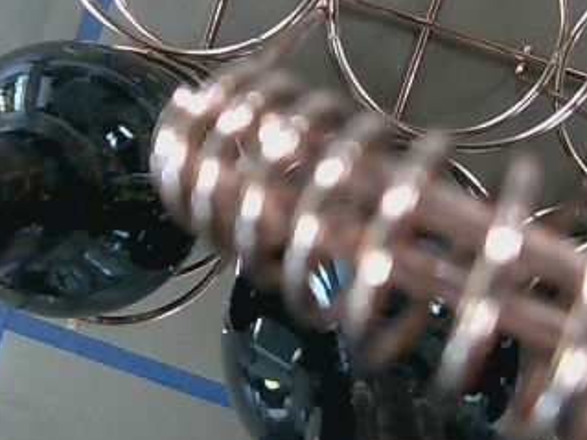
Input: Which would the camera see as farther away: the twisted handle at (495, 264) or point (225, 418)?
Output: Point (225, 418).
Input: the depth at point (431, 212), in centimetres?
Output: Roughly 15.2 centimetres.
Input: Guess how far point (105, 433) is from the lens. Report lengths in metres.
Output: Roughly 0.402 metres.
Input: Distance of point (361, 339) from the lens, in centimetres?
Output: Roughly 17.6 centimetres.
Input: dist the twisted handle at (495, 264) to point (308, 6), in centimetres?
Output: Roughly 21.2 centimetres.
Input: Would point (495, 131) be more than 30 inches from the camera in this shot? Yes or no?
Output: No.
